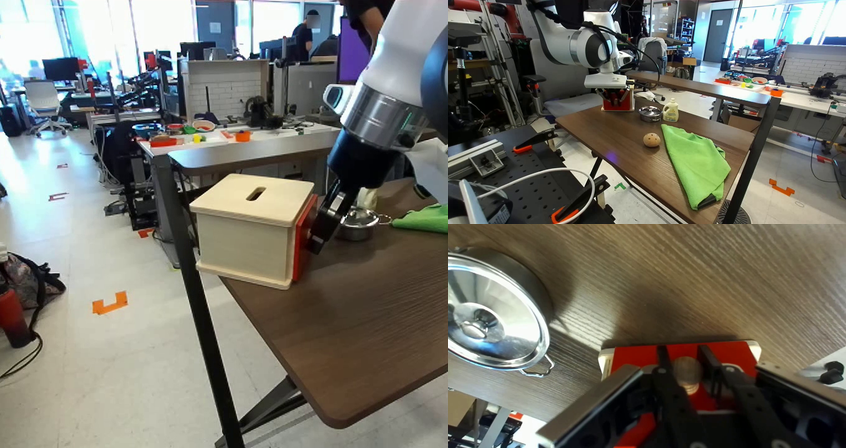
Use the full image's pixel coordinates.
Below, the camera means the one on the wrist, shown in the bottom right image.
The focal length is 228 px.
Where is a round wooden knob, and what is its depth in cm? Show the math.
Pixel: (687, 370)
Edge pixels: (680, 357), (697, 390)
Size in pixels = √((697 - 680)² + (390 - 357)²) = 37 px
Actual size ≈ 2.8 cm
Distance from the camera = focal length · actual size / size in pixels = 228 · 2.8 / 37 = 17.3 cm
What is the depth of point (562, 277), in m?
0.18
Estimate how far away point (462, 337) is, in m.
0.18
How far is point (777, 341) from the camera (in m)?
0.21
